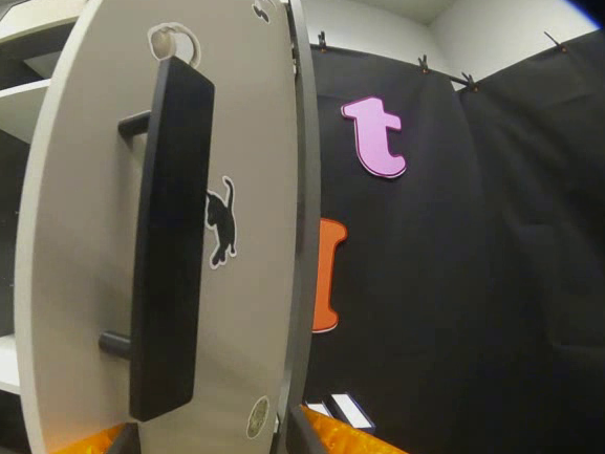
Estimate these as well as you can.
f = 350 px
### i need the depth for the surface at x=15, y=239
44.2 centimeters

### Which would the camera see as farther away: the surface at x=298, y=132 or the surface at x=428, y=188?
the surface at x=428, y=188

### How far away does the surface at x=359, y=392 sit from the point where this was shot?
76.1 centimeters

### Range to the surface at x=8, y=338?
37.9 centimeters

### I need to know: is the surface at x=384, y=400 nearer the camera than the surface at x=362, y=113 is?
yes

